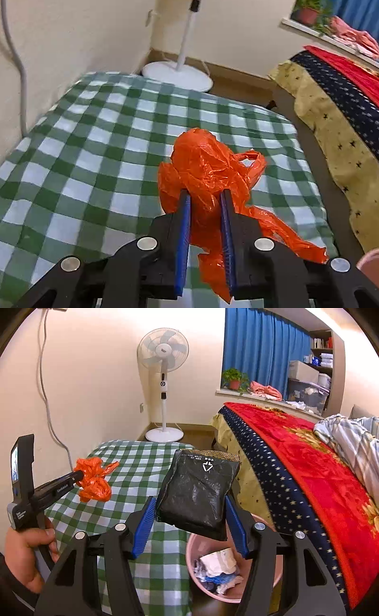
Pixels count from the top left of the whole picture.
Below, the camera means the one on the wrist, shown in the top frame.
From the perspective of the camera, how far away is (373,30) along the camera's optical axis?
1.721m

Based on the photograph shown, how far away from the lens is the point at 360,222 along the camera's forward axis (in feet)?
1.507

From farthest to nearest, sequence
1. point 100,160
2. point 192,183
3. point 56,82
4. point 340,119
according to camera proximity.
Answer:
point 340,119, point 56,82, point 100,160, point 192,183

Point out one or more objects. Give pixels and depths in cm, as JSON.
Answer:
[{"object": "green-and-white checked cloth", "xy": [77, 178], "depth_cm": 28.8}, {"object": "crumpled orange plastic bag", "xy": [207, 169], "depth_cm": 12.2}]

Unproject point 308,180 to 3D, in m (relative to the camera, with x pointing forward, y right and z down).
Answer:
(0.389, 0.201, 0.047)

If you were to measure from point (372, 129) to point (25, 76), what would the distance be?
0.725m

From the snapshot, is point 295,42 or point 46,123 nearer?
point 46,123

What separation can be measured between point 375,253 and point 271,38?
141.0 cm

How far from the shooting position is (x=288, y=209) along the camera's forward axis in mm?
326

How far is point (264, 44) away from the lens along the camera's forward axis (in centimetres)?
140.6

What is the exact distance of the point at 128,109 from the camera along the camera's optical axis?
1.432 feet

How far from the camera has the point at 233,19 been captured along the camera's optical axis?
4.292 ft

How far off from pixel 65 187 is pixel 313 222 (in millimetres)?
327

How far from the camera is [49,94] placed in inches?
15.02

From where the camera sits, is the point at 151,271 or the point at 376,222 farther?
the point at 376,222

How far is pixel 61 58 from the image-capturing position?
38.3cm

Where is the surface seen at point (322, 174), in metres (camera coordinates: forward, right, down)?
(0.682, 0.403, 0.069)

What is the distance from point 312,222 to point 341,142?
1.366 feet
